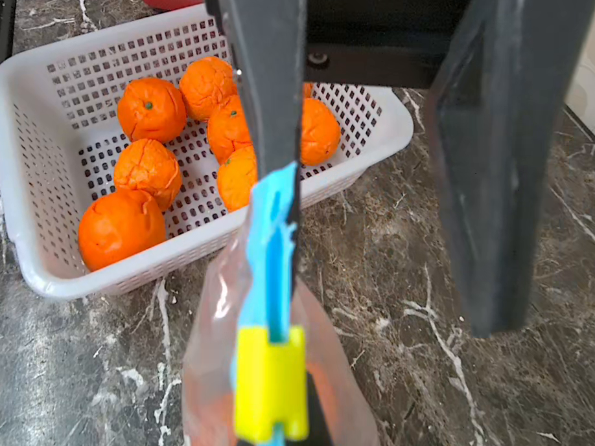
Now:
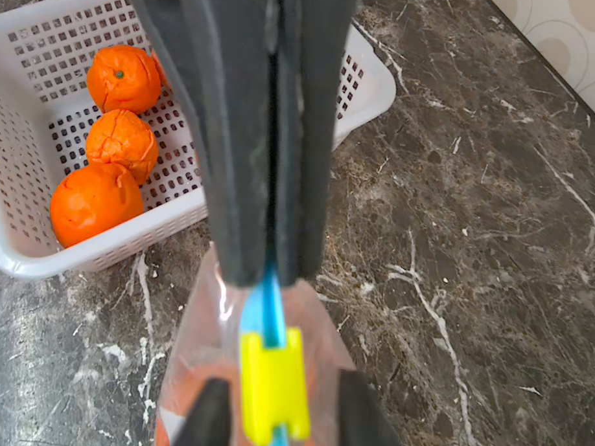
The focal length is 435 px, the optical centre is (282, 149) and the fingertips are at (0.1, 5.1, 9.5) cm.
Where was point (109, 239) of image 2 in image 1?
[133, 264]
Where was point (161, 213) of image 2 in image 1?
[182, 241]
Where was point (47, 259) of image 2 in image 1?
[75, 281]
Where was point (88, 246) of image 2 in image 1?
[113, 270]
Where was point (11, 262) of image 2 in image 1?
[42, 282]
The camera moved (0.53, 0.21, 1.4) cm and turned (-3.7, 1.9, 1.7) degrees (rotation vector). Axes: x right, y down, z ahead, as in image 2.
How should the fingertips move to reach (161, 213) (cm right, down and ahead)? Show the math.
In image 1: (182, 241)
Lens distortion: small
With the camera's turn undone = (182, 241) rotated by (3.7, -1.9, -1.7) degrees = (170, 216)
Parallax in x = 170 - 161 = 9 px, too small to triangulate
Depth ≈ 31.3 cm
Right of the camera ≈ -8.7 cm
Down from the camera ≈ 4.3 cm
From the fingertips = (right, down, depth) - fingertips = (-8.7, 4.3, 31.3) - (0.1, 5.1, 9.5) = (-8.8, -0.8, 21.8) cm
Between the fingers? no
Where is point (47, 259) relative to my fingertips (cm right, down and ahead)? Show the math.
In image 1: (75, 281)
Lens distortion: small
With the camera's turn undone = (75, 281) rotated by (3.7, -1.9, -1.7) degrees = (65, 259)
Parallax in x = 65 - 47 = 18 px
Pixels from centre = 65 - 282 = -217 px
Depth = (focal length * move right - pixels from centre * move ahead) / parallax = (435 * 0.53 - (-217) * 1.4) / 18 = (230.55 - (-303.8)) / 18 = 534.35 / 18 = 29.7 cm
Right of the camera ≈ -16.0 cm
Down from the camera ≈ 7.1 cm
From the fingertips = (right, down, depth) - fingertips = (-16.0, 7.1, 29.7) - (0.1, 5.1, 9.5) = (-16.1, 2.0, 20.2) cm
Between the fingers? no
